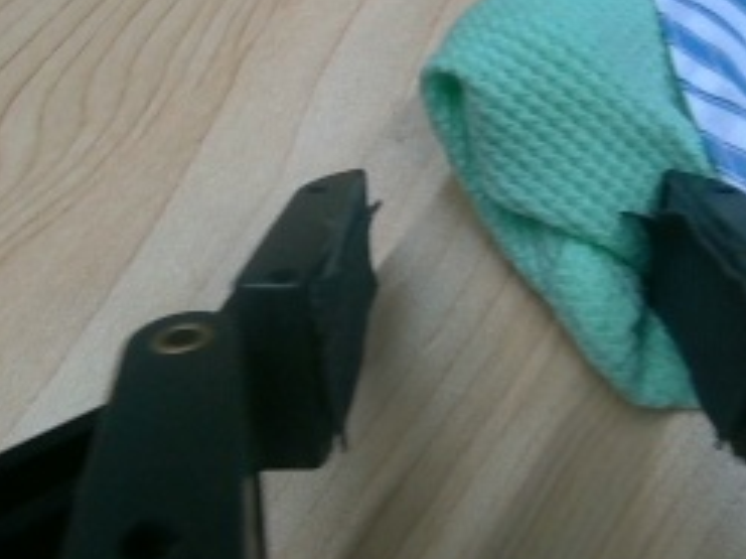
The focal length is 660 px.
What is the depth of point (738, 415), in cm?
7.4
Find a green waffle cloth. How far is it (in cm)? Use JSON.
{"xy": [554, 107], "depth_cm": 9.8}
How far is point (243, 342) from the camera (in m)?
0.071
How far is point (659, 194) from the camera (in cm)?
9.8
